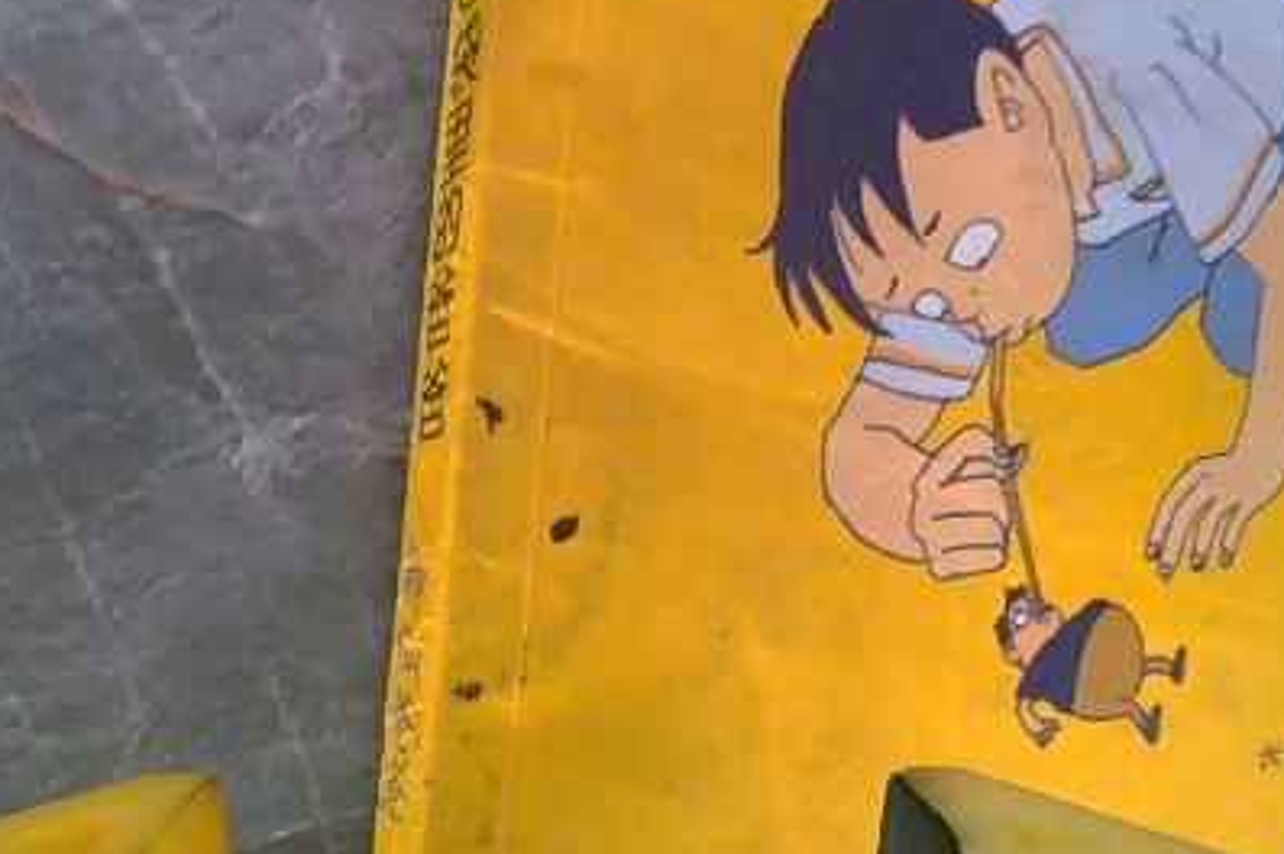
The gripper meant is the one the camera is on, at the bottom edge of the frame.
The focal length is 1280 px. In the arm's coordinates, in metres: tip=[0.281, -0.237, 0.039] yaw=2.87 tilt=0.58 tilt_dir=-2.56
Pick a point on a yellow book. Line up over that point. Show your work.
Yellow book: pixel (748, 564)
Going straight down, the gripper lands at: (487, 777)
Offset right in the picture ≈ 0.026 m
Offset up in the picture ≈ 0.015 m
Picture right, in the arm's axes = (cos(yaw), sin(yaw)) = (cos(2.87), sin(2.87)) = (-0.963, 0.268)
Picture up, in the arm's axes = (-sin(yaw), cos(yaw)) = (-0.268, -0.963)
Move = offset right × picture right + offset up × picture up = 0.026 × (-0.963, 0.268) + 0.015 × (-0.268, -0.963) = (-0.029, -0.007) m
Goal = tip + move = (0.281, -0.237) + (-0.029, -0.007) = (0.252, -0.244) m
Length of the move = √((-0.029)² + (-0.007)²) = 0.030 m
Already lined up (within 0.02 m)? 0.030 ≥ 0.02, so no
